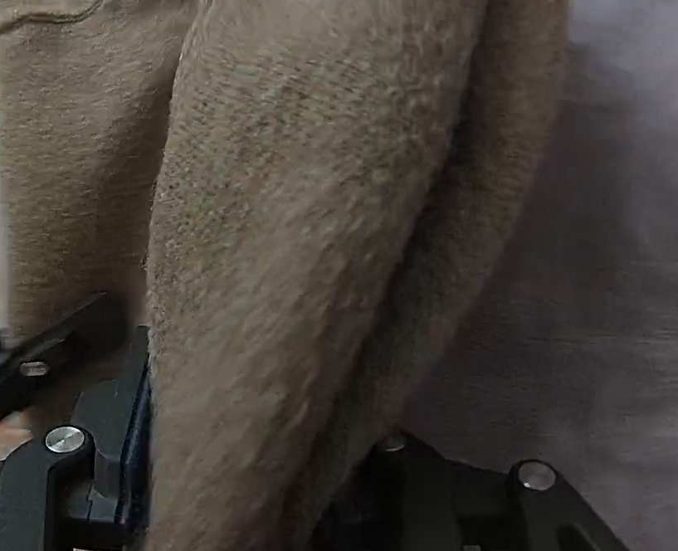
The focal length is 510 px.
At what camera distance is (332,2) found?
0.064m

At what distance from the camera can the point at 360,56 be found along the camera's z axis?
0.062 meters

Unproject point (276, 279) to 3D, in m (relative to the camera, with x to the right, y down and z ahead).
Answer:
(-0.008, 0.000, 0.066)

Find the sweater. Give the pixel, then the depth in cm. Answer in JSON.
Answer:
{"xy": [315, 163], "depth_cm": 6.5}

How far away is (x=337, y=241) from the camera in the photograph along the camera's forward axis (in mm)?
64

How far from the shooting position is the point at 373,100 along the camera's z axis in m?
0.062

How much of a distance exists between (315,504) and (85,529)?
0.036 m

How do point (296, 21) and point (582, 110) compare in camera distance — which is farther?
point (582, 110)

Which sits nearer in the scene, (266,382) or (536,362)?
(266,382)

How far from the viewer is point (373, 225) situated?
0.211 feet

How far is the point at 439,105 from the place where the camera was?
64mm

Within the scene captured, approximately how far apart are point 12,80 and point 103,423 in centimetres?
11.1

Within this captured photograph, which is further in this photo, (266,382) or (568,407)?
(568,407)

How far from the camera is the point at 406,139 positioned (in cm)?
6.3

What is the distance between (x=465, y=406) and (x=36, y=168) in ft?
0.484

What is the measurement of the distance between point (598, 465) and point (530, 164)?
97 mm

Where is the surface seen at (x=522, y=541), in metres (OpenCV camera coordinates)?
(0.031, 0.041, 0.068)

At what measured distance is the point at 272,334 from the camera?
66 millimetres
